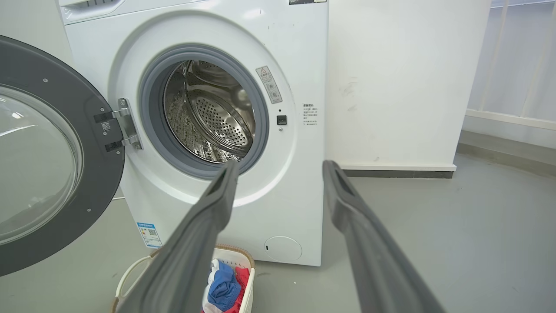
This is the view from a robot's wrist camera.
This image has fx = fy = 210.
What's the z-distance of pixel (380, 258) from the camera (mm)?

It's 62 mm away.

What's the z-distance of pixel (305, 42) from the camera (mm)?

It's 404 mm away.

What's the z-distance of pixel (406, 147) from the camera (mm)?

It's 1046 mm away.

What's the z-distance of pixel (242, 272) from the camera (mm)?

It's 562 mm away.

